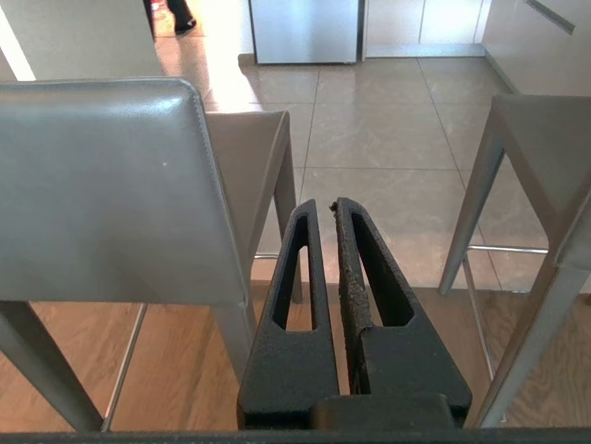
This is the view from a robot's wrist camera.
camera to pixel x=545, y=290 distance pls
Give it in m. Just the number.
0.484
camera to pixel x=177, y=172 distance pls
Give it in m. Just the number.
0.310
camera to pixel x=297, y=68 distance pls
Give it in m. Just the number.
2.321
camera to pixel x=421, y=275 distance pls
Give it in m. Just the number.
1.122
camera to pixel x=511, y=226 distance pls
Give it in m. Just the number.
1.222
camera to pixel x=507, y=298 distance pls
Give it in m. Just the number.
1.041
